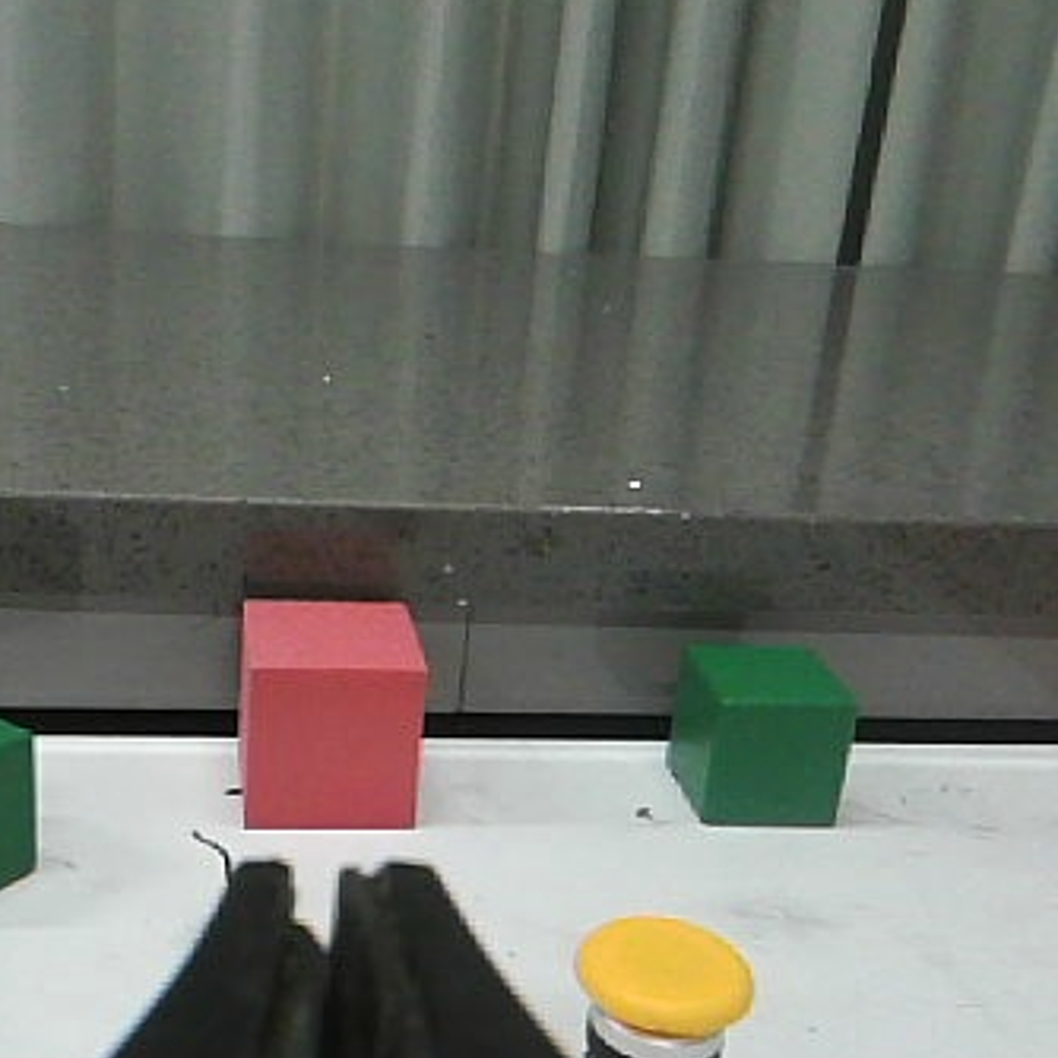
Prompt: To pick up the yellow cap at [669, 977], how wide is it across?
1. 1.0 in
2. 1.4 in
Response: 2

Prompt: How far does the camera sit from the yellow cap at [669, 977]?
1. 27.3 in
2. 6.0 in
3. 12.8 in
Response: 3

